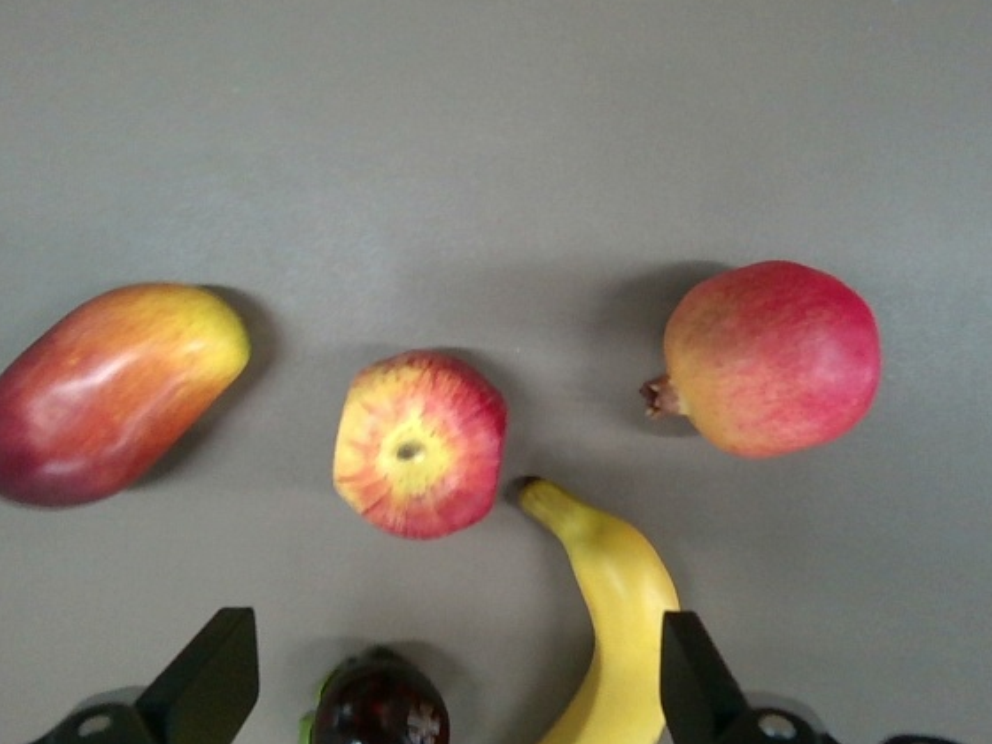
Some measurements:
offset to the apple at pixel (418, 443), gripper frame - 19 millimeters to the left, then 35 millimeters up, then 85 millimeters forward
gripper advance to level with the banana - 117 millimeters
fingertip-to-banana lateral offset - 52 millimeters to the right
